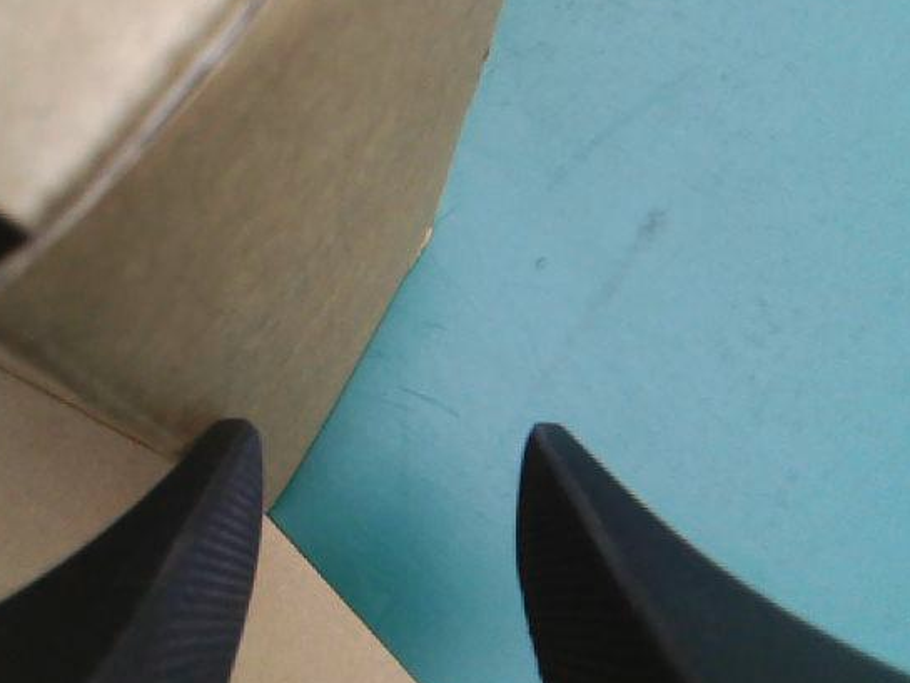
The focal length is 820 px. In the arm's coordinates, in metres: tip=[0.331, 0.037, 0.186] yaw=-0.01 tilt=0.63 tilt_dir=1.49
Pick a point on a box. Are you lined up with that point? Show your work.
Box: pixel (164, 126)
Going straight down, the gripper lands at: (359, 485)
Error right in the picture ≈ -0.024 m
Error up in the picture ≈ 0.028 m
Picture right, in the arm's axes = (cos(yaw), sin(yaw)) = (cos(-0.01), sin(-0.01)) = (1.000, -0.010)
Picture up, in the arm's axes = (-sin(yaw), cos(yaw)) = (0.010, 1.000)
Move = error right × picture right + error up × picture up = -0.024 × (1.000, -0.010) + 0.028 × (0.010, 1.000) = (-0.024, 0.028) m
Target = tip + move = (0.331, 0.037) + (-0.024, 0.028) = (0.307, 0.065) m
Distance to move = √((-0.024)² + 0.028²) = 0.037 m
Lined up (within 0.02 m)? 0.037 ≥ 0.02, so no
